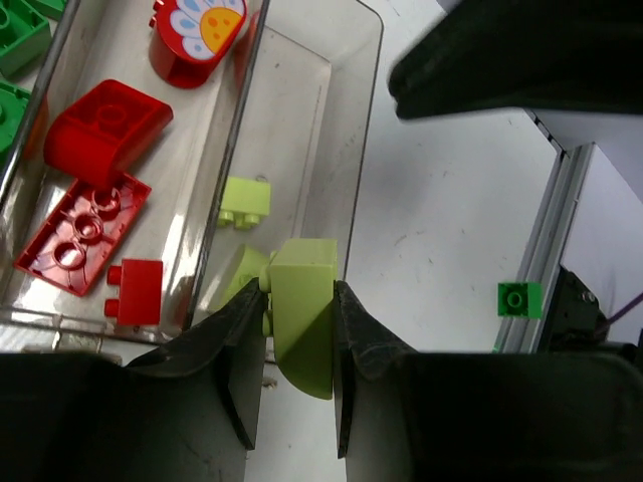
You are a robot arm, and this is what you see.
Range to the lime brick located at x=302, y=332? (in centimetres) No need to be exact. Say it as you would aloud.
Thirteen centimetres
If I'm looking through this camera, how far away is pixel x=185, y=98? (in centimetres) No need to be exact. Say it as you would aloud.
Twenty-five centimetres
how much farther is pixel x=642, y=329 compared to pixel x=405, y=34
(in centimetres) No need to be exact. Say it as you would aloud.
Thirteen centimetres
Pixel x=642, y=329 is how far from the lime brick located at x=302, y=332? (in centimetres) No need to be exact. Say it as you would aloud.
Fifty-five centimetres
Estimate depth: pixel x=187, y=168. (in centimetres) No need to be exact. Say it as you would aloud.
Twenty-four centimetres
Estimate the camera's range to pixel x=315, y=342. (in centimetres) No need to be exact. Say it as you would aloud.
Thirteen centimetres
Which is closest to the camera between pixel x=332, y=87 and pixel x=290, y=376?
Pixel x=290, y=376
